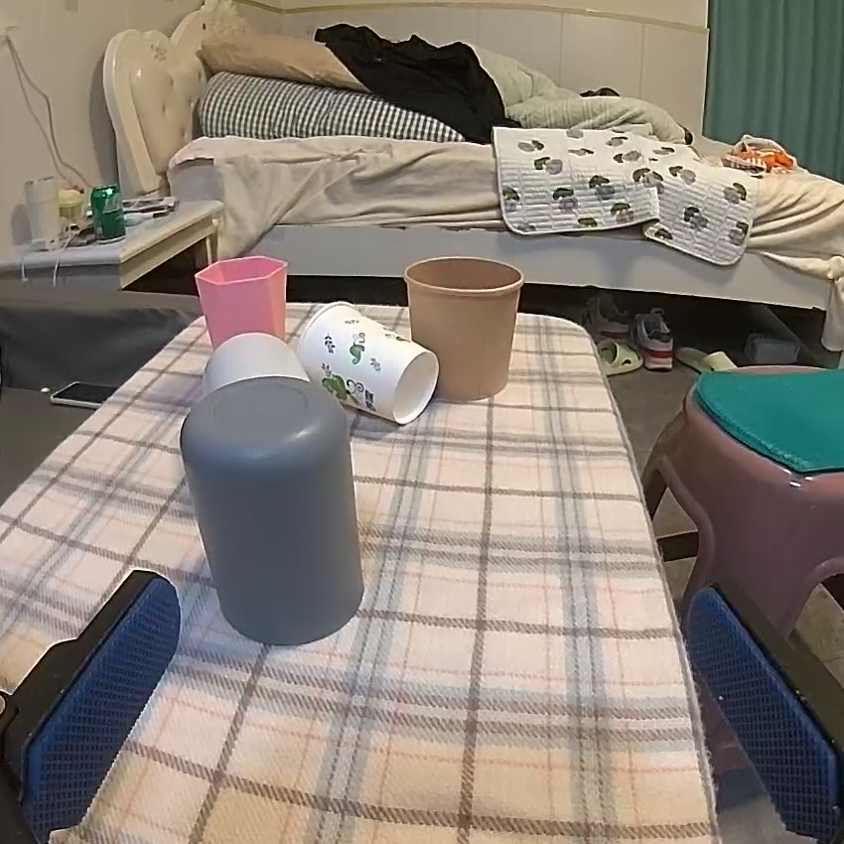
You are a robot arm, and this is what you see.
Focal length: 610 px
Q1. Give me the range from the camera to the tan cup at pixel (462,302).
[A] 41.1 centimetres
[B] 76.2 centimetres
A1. A

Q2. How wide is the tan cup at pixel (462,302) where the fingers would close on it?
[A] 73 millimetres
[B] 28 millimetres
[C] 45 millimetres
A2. A

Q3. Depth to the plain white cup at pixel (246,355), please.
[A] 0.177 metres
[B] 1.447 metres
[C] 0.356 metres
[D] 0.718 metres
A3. C

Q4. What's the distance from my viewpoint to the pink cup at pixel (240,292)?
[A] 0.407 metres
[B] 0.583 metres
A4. A

